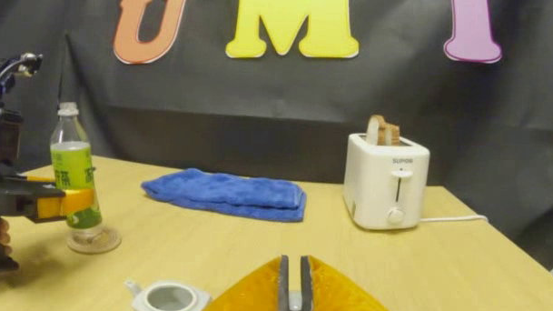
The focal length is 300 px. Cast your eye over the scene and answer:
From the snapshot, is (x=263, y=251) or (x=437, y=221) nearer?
(x=263, y=251)

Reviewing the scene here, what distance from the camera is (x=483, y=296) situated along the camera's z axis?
0.802ft

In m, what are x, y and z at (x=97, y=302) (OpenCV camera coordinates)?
(-0.213, 0.200, 0.246)

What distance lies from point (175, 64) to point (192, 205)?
0.490m

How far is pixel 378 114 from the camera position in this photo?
0.646 meters

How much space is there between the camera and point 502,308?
0.211 metres

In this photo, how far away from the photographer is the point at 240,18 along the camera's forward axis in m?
0.713

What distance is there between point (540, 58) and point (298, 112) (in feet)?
2.211

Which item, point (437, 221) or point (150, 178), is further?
point (150, 178)

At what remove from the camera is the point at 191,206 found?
56.6 centimetres

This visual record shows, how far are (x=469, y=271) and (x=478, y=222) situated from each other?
200 mm

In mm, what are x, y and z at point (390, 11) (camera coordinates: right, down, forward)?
(273, -396, 581)

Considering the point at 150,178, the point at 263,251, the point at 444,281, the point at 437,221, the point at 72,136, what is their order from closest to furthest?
the point at 444,281
the point at 72,136
the point at 263,251
the point at 437,221
the point at 150,178

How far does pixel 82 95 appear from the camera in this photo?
0.907 metres

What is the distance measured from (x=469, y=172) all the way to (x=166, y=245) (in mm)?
694

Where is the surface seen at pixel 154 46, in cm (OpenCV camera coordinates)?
(-39.6, -37.9, 79.8)

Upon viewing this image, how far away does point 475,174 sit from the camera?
0.604 m

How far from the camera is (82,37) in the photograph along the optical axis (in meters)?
0.838

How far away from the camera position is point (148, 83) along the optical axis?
81.4 centimetres

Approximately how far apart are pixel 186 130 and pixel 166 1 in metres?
0.496

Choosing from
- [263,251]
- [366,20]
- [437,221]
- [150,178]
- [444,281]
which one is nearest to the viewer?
[444,281]

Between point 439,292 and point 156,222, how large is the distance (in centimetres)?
46.9

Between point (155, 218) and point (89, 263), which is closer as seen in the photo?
point (89, 263)
